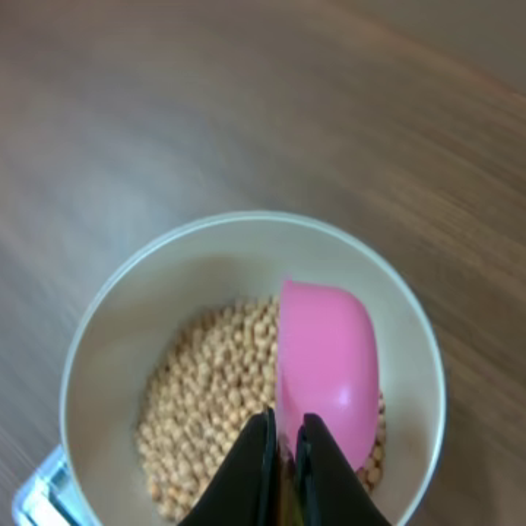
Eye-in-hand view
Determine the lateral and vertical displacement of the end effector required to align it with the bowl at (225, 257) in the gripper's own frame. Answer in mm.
Aligning the claw with the bowl at (225, 257) in the end effector's frame takes 35 mm to the left and 35 mm down.
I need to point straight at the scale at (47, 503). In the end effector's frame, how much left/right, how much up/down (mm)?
Move 138 mm to the left and 166 mm down.
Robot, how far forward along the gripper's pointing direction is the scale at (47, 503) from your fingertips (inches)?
Still 4.5 in.
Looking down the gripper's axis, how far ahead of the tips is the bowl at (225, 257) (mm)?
Approximately 167 mm.
